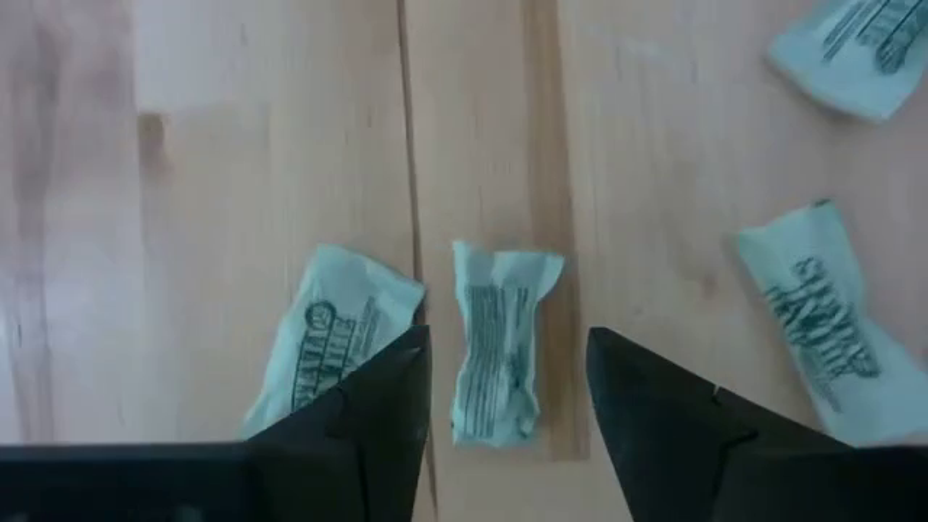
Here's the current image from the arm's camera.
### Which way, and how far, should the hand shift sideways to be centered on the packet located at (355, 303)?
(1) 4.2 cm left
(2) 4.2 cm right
1

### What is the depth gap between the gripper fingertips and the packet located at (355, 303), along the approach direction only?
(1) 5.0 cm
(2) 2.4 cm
2

